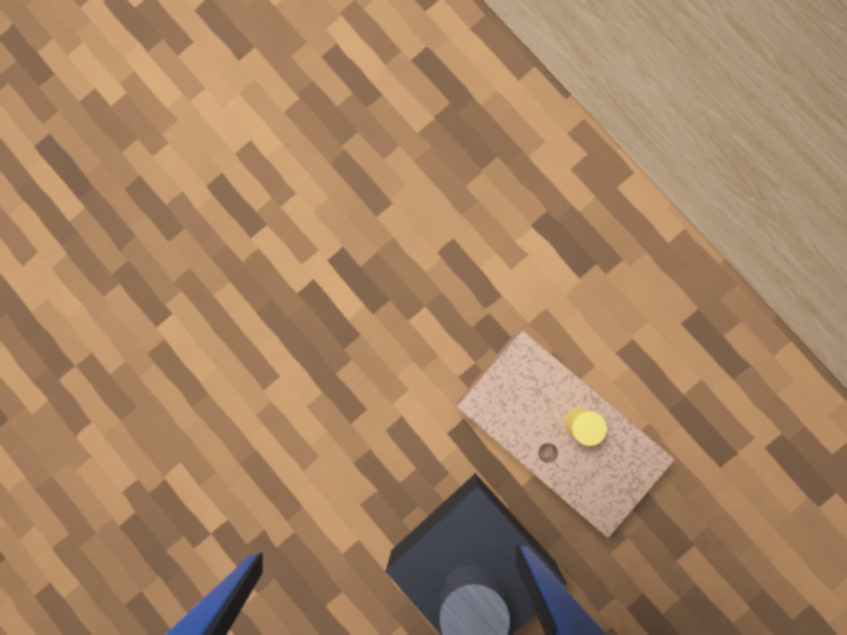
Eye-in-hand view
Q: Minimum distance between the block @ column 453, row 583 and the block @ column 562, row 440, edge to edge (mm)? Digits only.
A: 24
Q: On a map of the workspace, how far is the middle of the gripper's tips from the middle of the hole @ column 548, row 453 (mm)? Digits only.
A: 70
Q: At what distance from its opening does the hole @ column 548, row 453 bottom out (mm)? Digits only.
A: 14
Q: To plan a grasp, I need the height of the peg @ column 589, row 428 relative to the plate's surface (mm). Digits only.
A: 20
